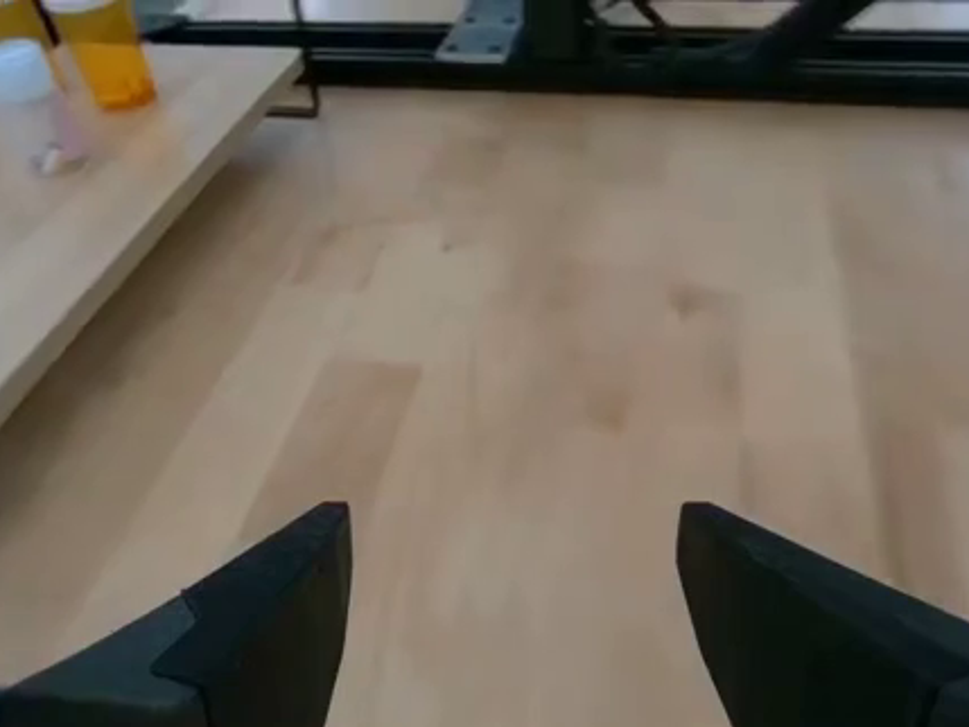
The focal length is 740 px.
To center on the orange bottle at (x=114, y=44), the arm must translate left.
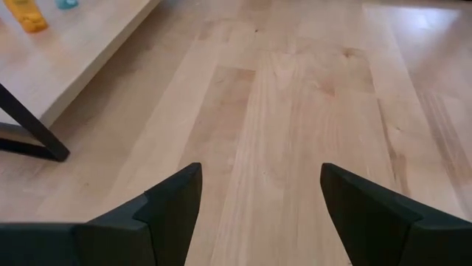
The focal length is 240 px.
To center on the bottle at (x=32, y=18), the arm must translate left.
